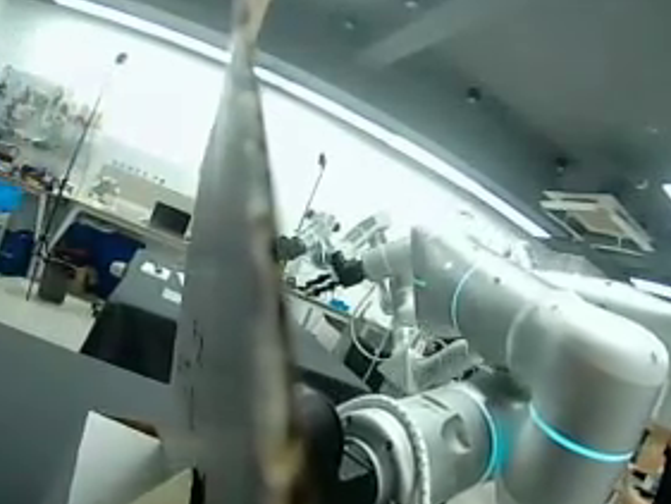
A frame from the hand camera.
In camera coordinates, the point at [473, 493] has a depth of 322.9 centimeters.
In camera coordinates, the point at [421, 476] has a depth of 33.2 centimeters.
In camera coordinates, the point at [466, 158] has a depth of 510.2 centimeters.
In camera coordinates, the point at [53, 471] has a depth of 34.7 centimeters.
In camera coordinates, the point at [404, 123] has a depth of 480.4 centimeters.
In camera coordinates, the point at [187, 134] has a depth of 453.2 centimeters.
